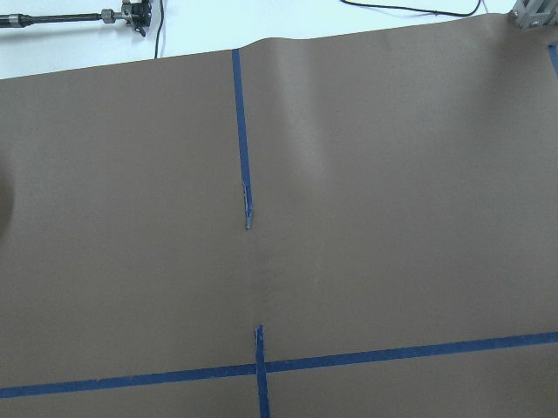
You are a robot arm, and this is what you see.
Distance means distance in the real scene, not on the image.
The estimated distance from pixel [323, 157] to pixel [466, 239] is 181 mm.
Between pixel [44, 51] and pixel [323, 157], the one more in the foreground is pixel [323, 157].
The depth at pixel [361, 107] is 497 mm.
